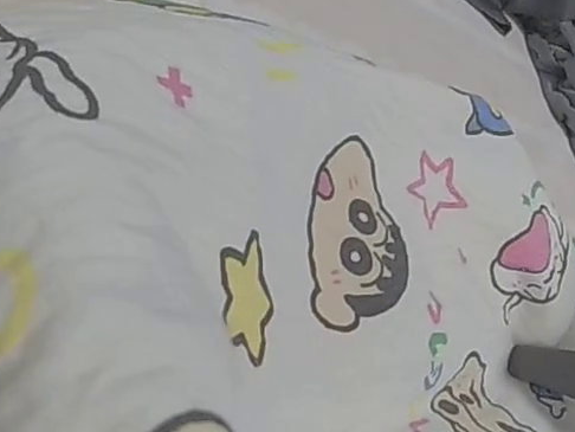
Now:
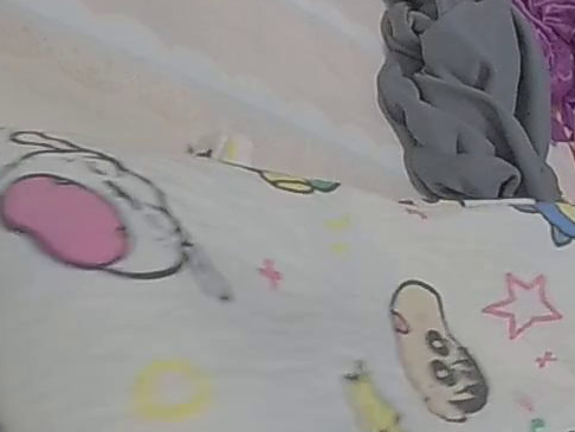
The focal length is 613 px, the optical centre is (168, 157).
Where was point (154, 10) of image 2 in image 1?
[492, 90]
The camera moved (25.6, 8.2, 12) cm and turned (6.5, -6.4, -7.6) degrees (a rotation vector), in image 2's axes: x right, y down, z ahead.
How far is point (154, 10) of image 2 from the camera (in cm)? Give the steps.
Match in image 1: (492, 90)
Lens distortion: too large to triangulate
Depth ≈ 22.4 cm
